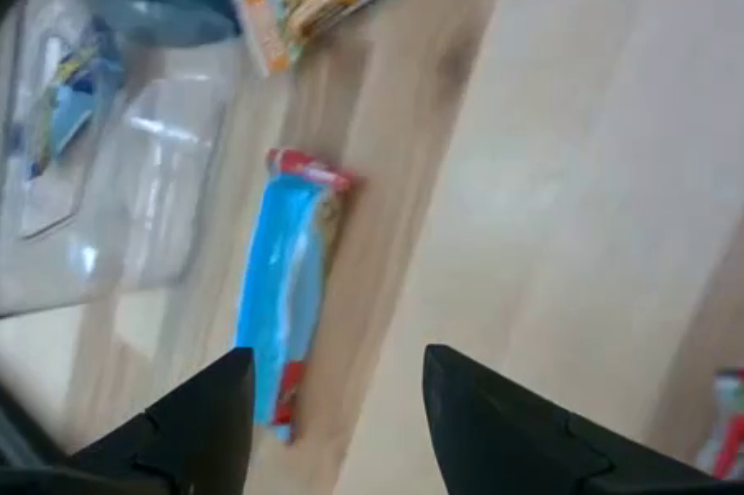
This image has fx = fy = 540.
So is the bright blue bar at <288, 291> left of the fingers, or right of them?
Left
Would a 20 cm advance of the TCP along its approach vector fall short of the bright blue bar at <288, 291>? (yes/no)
No
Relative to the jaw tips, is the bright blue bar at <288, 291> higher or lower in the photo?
Higher
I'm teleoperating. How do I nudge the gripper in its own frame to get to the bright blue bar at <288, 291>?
1.2 cm to the left, 2.4 cm down and 10.7 cm forward
